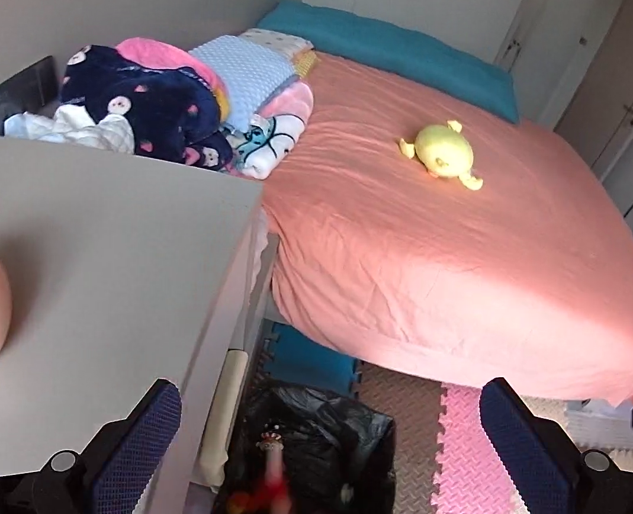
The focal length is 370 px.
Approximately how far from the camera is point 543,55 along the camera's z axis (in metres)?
3.03

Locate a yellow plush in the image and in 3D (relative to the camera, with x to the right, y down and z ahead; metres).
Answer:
(442,151), at (0.353, -0.304, 0.965)

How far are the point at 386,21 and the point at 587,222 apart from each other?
208.5 cm

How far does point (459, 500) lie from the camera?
2.694ft

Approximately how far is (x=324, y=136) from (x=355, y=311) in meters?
0.50

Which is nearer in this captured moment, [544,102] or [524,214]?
[524,214]

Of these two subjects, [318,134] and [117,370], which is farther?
[318,134]

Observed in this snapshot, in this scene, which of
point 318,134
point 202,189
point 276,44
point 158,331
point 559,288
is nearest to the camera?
point 158,331

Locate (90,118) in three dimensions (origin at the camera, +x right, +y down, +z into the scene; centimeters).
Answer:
(-36.7, -23.3, 48.2)

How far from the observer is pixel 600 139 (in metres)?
2.12

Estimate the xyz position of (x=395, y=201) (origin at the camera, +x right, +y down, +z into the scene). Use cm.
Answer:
(19.2, -13.8, 87.7)

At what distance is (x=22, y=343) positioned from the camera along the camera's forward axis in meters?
0.19

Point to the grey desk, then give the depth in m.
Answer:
[81,243], 0.257 m

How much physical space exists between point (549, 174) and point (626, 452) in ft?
4.22

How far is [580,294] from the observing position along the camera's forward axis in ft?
2.71

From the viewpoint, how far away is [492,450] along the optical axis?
94.4 cm

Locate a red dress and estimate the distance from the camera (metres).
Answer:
[273, 495], 0.674 metres

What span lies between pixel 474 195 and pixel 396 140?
0.30 metres

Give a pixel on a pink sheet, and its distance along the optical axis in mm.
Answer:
(448,267), 788 mm

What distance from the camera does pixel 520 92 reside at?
3.39 metres

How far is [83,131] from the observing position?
15.65 inches
